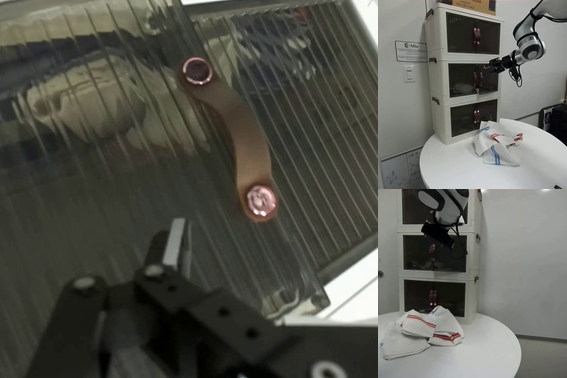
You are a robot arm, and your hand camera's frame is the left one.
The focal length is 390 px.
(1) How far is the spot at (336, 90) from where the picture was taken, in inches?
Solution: Around 11.9 inches.
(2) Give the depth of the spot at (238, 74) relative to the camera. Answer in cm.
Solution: That's 27.2 centimetres.
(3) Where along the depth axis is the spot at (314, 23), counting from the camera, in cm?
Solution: About 31.3 centimetres.
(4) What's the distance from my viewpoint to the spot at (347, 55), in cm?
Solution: It's roughly 31.7 centimetres from the lens.
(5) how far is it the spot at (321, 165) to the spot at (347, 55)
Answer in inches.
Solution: Approximately 4.3 inches.
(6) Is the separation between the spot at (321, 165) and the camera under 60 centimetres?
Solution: yes
